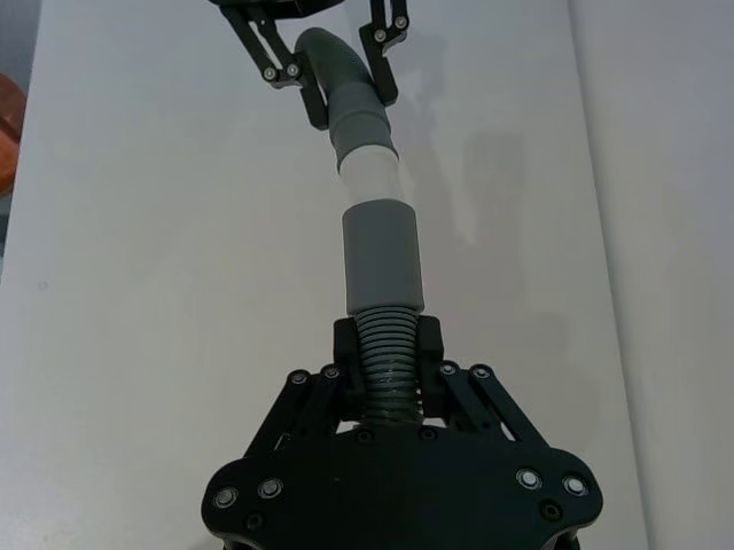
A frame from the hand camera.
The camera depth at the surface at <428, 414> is one hundred fifty-two millimetres.
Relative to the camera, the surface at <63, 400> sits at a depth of two hundred seventy-two millimetres.
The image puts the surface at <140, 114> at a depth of three hundred nineteen millimetres.
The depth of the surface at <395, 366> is one hundred fifty-five millimetres.
